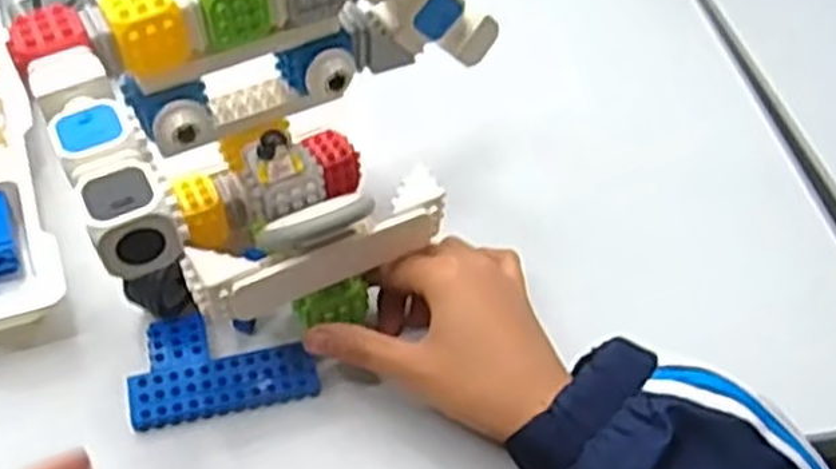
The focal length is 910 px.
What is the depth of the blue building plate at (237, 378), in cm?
48.3
